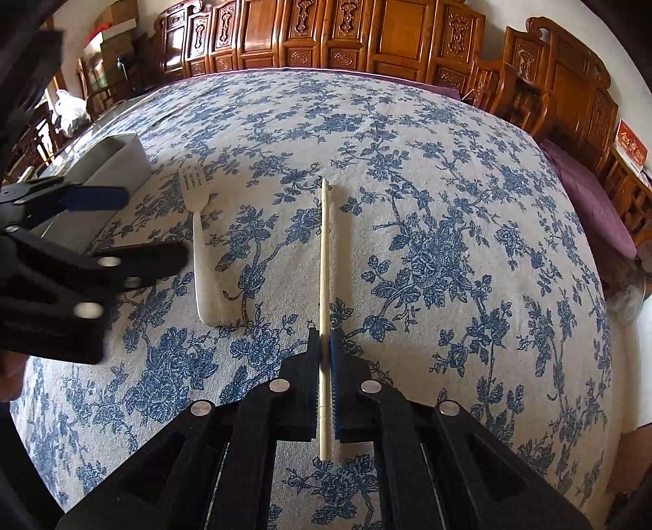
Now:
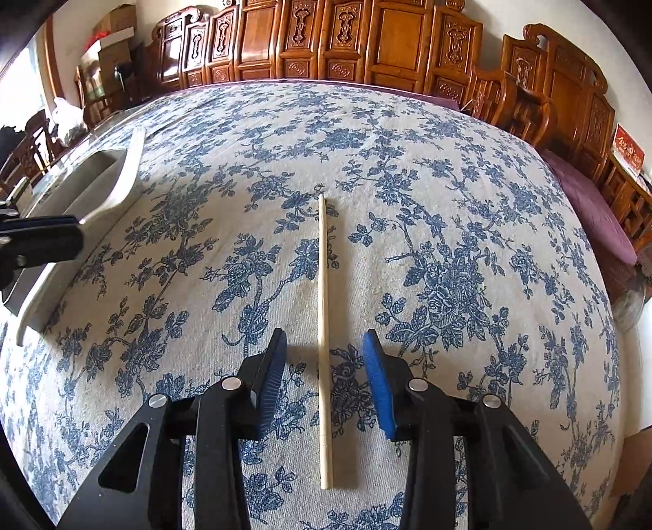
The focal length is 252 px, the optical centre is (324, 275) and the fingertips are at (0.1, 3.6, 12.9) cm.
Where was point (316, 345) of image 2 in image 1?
[308, 298]
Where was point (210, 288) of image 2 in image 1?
[214, 252]
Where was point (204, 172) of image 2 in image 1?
[209, 154]
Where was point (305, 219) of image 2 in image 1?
[301, 192]
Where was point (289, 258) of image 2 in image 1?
[285, 225]
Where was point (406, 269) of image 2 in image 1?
[392, 236]
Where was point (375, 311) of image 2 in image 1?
[361, 270]
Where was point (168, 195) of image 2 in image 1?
[175, 174]
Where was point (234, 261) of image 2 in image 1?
[236, 228]
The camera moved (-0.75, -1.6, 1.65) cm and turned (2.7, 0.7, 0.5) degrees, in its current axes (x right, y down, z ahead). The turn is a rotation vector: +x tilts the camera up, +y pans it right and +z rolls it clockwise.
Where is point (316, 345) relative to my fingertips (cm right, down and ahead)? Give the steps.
Match in image 1: (308, 298)
Lens distortion: small
With the camera's turn undone = (308, 298) rotated by (-2.7, -0.7, -0.5) degrees = (305, 310)
Disparity in y = 310 - 345 = -35 px
Pixels from centre = 310 - 275 = 35 px
Depth = (focal length * move down - pixels from centre * move ahead) / disparity = (252 * (-1.6) - 35 * 1.65) / (-35) = (-403.2 - 57.75) / (-35) = -460.95 / (-35) = 13.2 cm
Right of the camera = (x - centre x) * depth / focal length = (316 - 324) * 13.2 / 252 = -0.4 cm
Down from the camera = (y - centre y) * depth / focal length = (345 - 275) * 13.2 / 252 = 3.7 cm
Offset = (right, down, depth) - fingertips = (-0.4, 3.7, 13.2) - (0.1, 3.6, 12.9) = (-0.5, 0.1, 0.3) cm
If I closed now, would that point be between the fingertips? yes
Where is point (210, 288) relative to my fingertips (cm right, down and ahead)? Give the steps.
Match in image 1: (214, 252)
Lens distortion: too large to triangulate
Depth ≈ 14.7 cm
Right of the camera ≈ -7.2 cm
Down from the camera ≈ 0.9 cm
Offset = (right, down, depth) - fingertips = (-7.2, 0.9, 14.7) - (0.1, 3.6, 12.9) = (-7.3, -2.7, 1.8) cm
If I closed now, would that point be between the fingertips? no
